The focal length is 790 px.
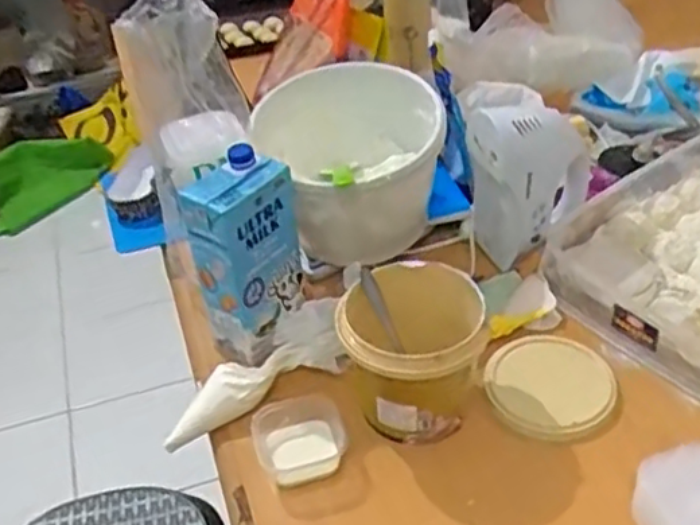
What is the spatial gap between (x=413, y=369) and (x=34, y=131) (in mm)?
2333

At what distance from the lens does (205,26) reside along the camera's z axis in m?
0.764

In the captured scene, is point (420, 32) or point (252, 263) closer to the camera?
point (252, 263)

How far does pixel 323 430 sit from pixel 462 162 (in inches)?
16.27

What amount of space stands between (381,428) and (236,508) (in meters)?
0.147

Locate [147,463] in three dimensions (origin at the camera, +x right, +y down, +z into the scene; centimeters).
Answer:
(-42.3, 42.0, 166.4)

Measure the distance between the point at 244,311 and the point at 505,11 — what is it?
0.679 meters

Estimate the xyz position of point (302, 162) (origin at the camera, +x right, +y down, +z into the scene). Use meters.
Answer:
(-0.056, -0.118, 0.931)

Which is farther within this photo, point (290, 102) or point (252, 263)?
point (290, 102)

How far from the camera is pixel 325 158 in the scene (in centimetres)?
93.8

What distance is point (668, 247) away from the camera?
87.8cm

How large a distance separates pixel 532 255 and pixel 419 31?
1.315 feet

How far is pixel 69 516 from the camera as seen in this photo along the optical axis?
1.041 m

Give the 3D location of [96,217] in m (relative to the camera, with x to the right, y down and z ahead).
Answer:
(-0.847, -0.151, 2.669)

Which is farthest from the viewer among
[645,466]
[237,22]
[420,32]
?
[237,22]

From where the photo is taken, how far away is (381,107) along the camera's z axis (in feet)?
2.974

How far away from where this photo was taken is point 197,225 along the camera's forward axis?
75.1cm

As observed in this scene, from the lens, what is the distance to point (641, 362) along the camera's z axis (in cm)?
77.5

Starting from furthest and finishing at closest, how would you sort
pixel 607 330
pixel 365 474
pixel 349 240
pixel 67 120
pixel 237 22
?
pixel 67 120 → pixel 237 22 → pixel 349 240 → pixel 607 330 → pixel 365 474

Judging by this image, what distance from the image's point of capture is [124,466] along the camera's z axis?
1.657 m

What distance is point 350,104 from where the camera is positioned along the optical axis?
35.82 inches

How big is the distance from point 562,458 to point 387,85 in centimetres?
44.9

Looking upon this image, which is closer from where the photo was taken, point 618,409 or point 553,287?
point 618,409
